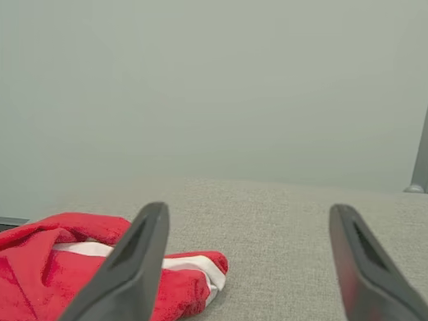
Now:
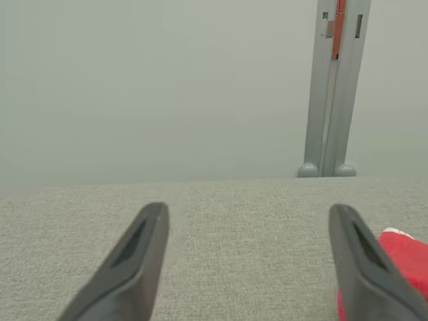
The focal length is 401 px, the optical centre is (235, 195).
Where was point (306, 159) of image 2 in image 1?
[413, 180]
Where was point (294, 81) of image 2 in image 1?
[411, 106]
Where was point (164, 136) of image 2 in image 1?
[281, 147]
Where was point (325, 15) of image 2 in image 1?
out of view
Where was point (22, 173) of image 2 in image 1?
[156, 168]
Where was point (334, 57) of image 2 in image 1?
out of view
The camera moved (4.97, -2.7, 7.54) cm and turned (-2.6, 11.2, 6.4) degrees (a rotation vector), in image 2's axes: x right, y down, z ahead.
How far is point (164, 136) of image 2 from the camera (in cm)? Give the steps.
Match in image 1: (281, 147)
Lens distortion: small
Corrected for the turn = (281, 147) rotated by (2.6, -11.2, -6.4) degrees = (196, 128)
Disparity in x = 196 - 164 = 32 px
Pixels from centre = 196 - 235 = -39 px
Depth = (focal length * move right - pixels from centre * move ahead) / disparity = (401 * 4.97 - (-39) * 7.54) / 32 = (1992.97 - (-294.06)) / 32 = 2287.03 / 32 = 71.5 cm
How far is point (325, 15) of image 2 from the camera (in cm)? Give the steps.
Match in image 1: out of view, so can't triangulate
Depth by eye ≈ 62.0 cm
